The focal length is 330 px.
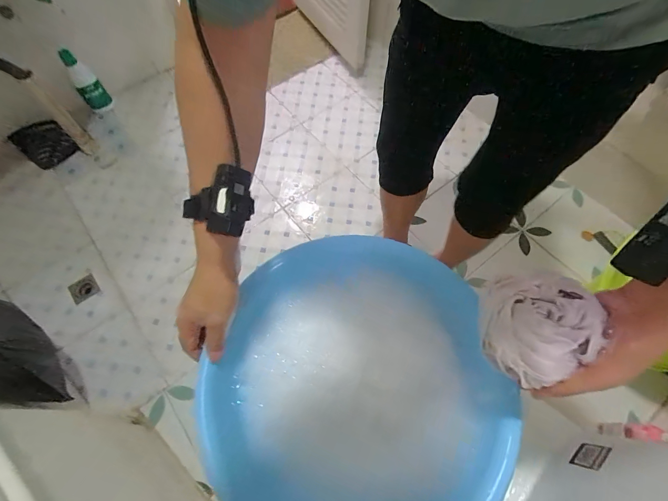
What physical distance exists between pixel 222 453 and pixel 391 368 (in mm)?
241

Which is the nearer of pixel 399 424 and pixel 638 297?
pixel 638 297

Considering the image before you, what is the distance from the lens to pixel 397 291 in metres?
0.498

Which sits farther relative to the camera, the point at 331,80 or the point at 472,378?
the point at 331,80

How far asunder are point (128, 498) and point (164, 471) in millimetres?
94

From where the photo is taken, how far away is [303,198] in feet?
4.084

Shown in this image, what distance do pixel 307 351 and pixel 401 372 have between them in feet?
0.449

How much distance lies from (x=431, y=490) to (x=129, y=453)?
71.6cm

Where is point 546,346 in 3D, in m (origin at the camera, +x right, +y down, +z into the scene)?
(0.188, 0.085, 0.291)

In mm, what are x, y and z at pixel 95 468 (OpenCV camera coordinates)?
(-490, 448, 674)

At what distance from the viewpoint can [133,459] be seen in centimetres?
74.8

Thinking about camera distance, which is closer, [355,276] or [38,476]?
[355,276]

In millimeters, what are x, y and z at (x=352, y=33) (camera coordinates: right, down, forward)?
(74, -885, 1336)

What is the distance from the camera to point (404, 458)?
397 mm

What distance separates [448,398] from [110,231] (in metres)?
1.249

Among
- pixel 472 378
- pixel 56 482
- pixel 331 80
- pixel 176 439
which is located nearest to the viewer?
pixel 472 378

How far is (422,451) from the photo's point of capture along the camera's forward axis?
396 millimetres

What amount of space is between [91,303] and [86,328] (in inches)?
3.58

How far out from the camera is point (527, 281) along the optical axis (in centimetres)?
33.1

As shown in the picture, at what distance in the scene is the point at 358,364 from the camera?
1.547 feet

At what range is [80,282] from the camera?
1085mm

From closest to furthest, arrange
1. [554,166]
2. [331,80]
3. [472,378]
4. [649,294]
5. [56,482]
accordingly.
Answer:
[649,294], [472,378], [554,166], [56,482], [331,80]

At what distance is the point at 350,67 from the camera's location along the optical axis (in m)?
1.523
